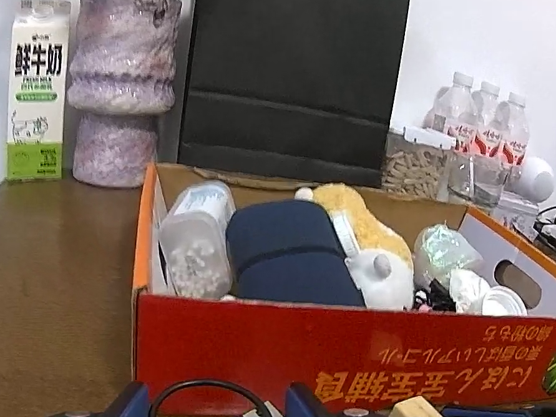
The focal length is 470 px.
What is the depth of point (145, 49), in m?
0.475
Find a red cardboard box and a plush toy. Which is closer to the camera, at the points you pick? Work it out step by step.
Red cardboard box: pixel (359, 358), depth ≈ 21.6 cm
Plush toy: pixel (335, 200), depth ≈ 33.5 cm
Compare the depths: 21.6 < 33.5
Closer to the camera: red cardboard box
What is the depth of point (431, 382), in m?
0.233
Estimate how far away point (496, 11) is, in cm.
56.6
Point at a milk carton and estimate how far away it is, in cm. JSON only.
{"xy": [40, 31], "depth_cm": 47.1}
